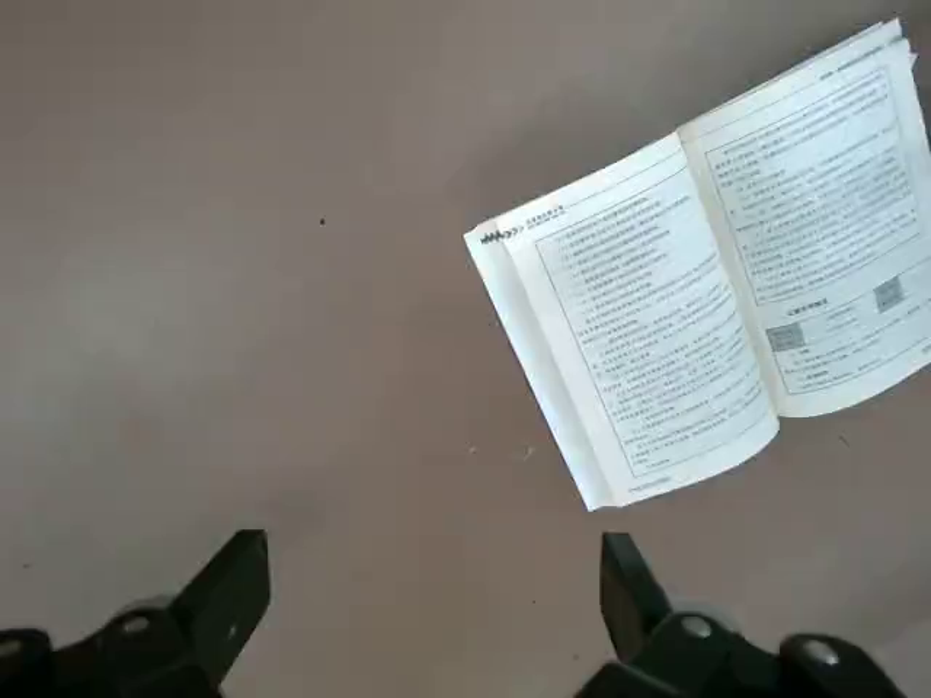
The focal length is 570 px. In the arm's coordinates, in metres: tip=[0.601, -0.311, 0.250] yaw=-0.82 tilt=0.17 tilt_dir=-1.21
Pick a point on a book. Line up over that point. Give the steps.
Book: pixel (729, 282)
Spot straight below the gripper: (405, 361)
Offset right in the picture ≈ 0.232 m
Offset up in the picture ≈ 0.055 m
Picture right, in the arm's axes = (cos(yaw), sin(yaw)) = (cos(-0.82), sin(-0.82)) = (0.682, -0.731)
Picture up, in the arm's axes = (-sin(yaw), cos(yaw)) = (0.731, 0.682)
Move = offset right × picture right + offset up × picture up = 0.232 × (0.682, -0.731) + 0.055 × (0.731, 0.682) = (0.198, -0.132) m
Goal = tip + move = (0.601, -0.311) + (0.198, -0.132) = (0.799, -0.443) m
Distance to move = √(0.198² + (-0.132)²) = 0.238 m
Lined up already (within 0.02 m)? 0.238 ≥ 0.02, so no
